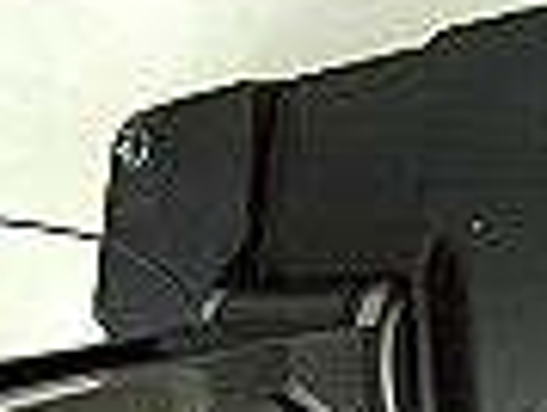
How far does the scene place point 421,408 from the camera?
0.410 m

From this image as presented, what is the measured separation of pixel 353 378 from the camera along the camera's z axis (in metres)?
0.375

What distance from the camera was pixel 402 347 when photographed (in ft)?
1.320

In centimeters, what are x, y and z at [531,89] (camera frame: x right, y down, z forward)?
(21.0, -9.5, 43.9)

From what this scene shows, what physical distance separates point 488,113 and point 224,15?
66.7cm

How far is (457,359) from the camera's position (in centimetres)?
42.5

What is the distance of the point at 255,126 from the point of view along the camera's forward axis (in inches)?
24.04

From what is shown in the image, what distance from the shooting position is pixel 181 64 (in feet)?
3.435

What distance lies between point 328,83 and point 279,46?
342mm

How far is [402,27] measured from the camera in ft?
2.682

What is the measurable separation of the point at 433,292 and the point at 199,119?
1.138 feet

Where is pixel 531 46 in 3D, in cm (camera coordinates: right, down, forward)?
(21.3, -13.2, 44.5)

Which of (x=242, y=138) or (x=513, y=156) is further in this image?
(x=242, y=138)

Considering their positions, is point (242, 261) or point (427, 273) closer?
point (427, 273)

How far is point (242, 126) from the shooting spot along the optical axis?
2.021ft

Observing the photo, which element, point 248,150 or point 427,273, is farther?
point 248,150

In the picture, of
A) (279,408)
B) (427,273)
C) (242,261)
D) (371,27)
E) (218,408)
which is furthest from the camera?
(371,27)

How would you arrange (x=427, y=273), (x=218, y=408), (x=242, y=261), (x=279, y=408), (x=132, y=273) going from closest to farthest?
(x=218, y=408)
(x=279, y=408)
(x=427, y=273)
(x=242, y=261)
(x=132, y=273)

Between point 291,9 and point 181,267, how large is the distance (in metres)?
0.518

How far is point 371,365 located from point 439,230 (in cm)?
13.2

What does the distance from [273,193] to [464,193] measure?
22.4cm

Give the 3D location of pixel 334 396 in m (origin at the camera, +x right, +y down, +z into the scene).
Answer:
(0.041, 0.125, 0.364)

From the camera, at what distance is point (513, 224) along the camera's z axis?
1.404ft
